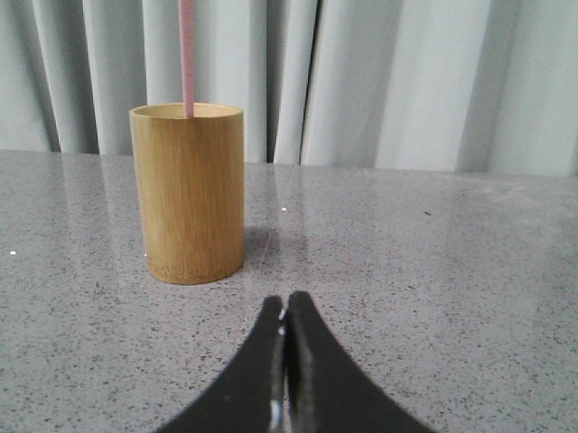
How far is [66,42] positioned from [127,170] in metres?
0.23

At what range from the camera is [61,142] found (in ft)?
2.39

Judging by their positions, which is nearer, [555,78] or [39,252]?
[39,252]

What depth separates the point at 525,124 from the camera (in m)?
0.67

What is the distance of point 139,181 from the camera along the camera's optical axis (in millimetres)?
330

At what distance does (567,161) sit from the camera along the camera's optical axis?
662 mm

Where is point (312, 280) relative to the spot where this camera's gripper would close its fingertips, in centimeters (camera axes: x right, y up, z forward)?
(1.8, -2.8, 24.1)

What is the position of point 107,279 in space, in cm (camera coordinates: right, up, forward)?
(-14.1, -5.8, 35.3)

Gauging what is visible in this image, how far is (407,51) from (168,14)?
35.3 cm

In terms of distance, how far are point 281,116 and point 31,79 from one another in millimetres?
394

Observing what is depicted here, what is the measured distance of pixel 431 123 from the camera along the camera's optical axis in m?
0.67

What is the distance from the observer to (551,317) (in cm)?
31.7

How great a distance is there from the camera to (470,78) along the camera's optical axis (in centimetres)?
63.2

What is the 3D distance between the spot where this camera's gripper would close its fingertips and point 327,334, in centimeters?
2.7

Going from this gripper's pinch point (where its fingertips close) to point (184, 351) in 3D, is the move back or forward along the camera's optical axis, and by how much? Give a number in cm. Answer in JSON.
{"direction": "forward", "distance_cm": 15.7}

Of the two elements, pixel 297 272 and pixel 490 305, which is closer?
pixel 490 305

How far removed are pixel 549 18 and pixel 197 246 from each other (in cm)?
59.2

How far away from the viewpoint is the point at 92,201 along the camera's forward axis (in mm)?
518

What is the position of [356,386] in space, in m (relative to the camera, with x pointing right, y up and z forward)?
(0.011, -0.029, 0.073)

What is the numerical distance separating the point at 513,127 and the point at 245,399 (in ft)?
2.36

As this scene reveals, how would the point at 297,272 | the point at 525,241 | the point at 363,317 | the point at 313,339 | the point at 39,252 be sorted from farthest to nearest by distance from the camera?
the point at 525,241, the point at 39,252, the point at 297,272, the point at 363,317, the point at 313,339

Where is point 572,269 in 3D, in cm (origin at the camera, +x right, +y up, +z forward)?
(24.7, -5.5, 38.7)

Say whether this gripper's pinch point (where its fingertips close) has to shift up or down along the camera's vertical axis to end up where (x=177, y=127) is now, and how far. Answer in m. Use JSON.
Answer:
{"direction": "up", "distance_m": 0.085}

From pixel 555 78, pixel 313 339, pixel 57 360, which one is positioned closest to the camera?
pixel 313 339

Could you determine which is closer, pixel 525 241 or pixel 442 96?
pixel 525 241

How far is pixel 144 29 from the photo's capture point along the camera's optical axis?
2.116ft
